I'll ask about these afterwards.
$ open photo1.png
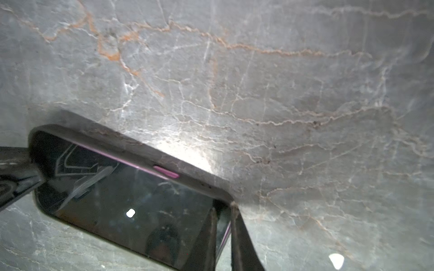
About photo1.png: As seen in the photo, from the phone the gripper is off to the right.
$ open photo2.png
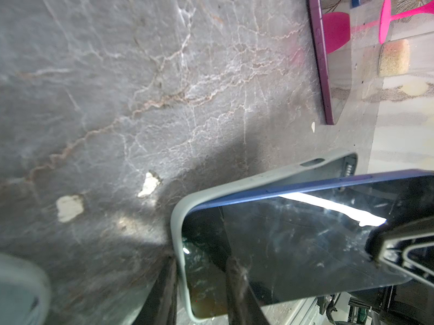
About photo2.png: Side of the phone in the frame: right.
